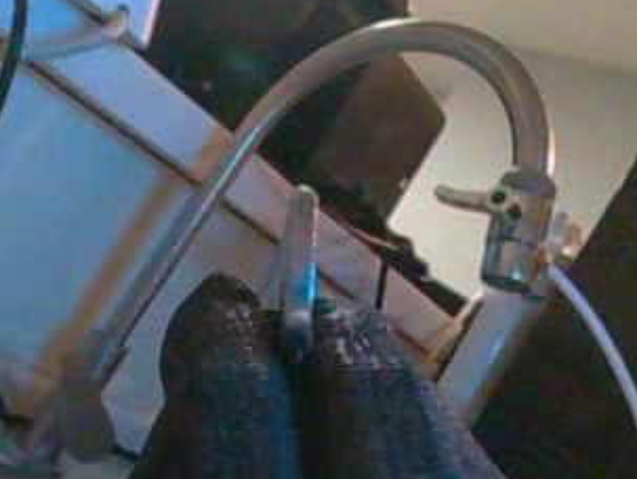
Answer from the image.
How far away from the viewer does point <45, 414> sit?
0.48 m
If you measured straight from point <352, 337> to point <45, 414> with a ruler, what would you get?
0.44 m
Give me the depth of point <448, 40>.
0.47 m
Give me the range from the camera to point <34, 381>.
0.51 m
Depth to point <85, 108>, please.
0.47 m
What depth would a depth sensor at the camera report for point <352, 337>?
0.08 m
From the camera, how far is point <356, 242>?
0.65 m
Not the pixel distance, the real one: how far is point <356, 242> from point <85, 108>?
0.25 m
